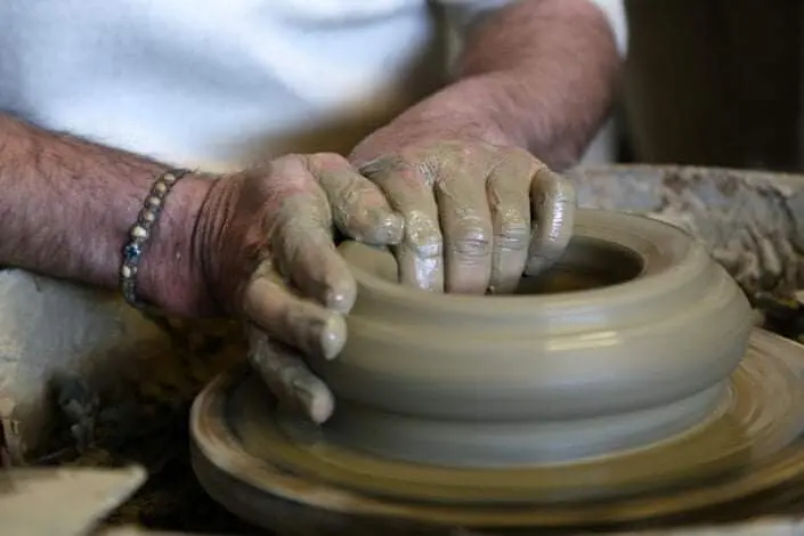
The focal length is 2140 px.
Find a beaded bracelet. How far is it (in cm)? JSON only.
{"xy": [145, 234], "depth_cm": 122.4}
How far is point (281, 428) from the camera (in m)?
1.06
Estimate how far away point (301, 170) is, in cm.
111.4
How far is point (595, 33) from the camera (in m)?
1.53
